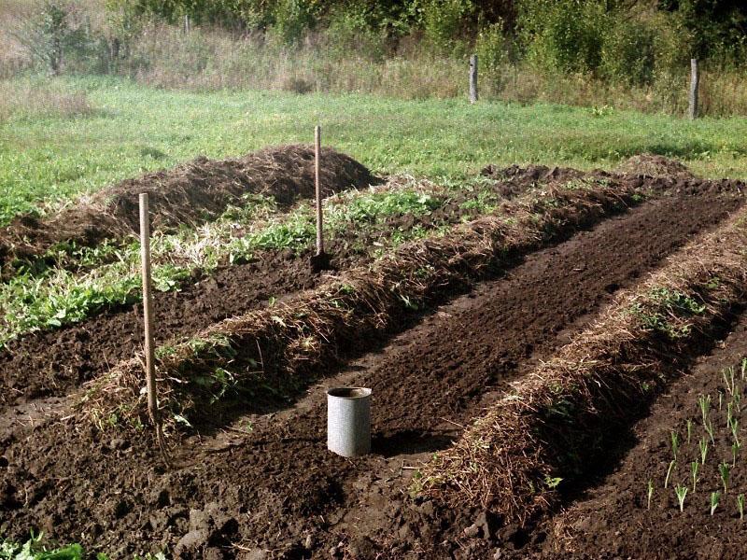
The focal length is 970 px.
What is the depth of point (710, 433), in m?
5.406
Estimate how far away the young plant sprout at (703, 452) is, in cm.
510.7
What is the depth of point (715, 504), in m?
4.498
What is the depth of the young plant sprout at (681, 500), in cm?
457.8
